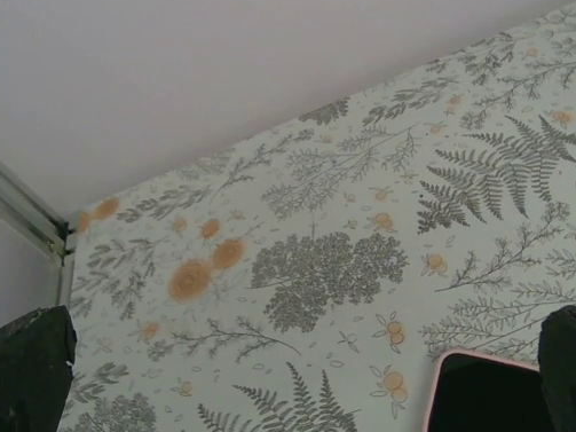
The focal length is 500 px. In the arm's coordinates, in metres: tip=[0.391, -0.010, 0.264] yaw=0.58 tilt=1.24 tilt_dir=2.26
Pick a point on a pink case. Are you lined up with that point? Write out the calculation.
Pink case: pixel (476, 354)
Where the gripper would land if lowered vertically: below the image
Error right in the image ≈ 0.038 m
Error up in the image ≈ 0.096 m
Image right, in the arm's axes = (cos(yaw), sin(yaw)) = (cos(0.58), sin(0.58)) = (0.836, 0.548)
Image up, in the arm's axes = (-sin(yaw), cos(yaw)) = (-0.548, 0.836)
Move = error right × image right + error up × image up = 0.038 × (0.836, 0.548) + 0.096 × (-0.548, 0.836) = (-0.021, 0.101) m
Goal = tip + move = (0.391, -0.010) + (-0.021, 0.101) = (0.370, 0.091) m
Length of the move = √((-0.021)² + 0.101²) = 0.103 m
Lined up (within 0.02 m)? 0.103 ≥ 0.02, so no
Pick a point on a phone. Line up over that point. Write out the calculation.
Phone: pixel (487, 391)
Where the gripper would land if lowered vertically: below the image
Error right in the image ≈ 0.038 m
Error up in the image ≈ 0.069 m
Image right, in the arm's axes = (cos(yaw), sin(yaw)) = (cos(0.58), sin(0.58)) = (0.836, 0.548)
Image up, in the arm's axes = (-sin(yaw), cos(yaw)) = (-0.548, 0.836)
Move = error right × image right + error up × image up = 0.038 × (0.836, 0.548) + 0.069 × (-0.548, 0.836) = (-0.006, 0.079) m
Goal = tip + move = (0.391, -0.010) + (-0.006, 0.079) = (0.385, 0.069) m
Length of the move = √((-0.006)² + 0.079²) = 0.079 m
Lined up before the move (within 0.02 m)? 0.079 ≥ 0.02, so no
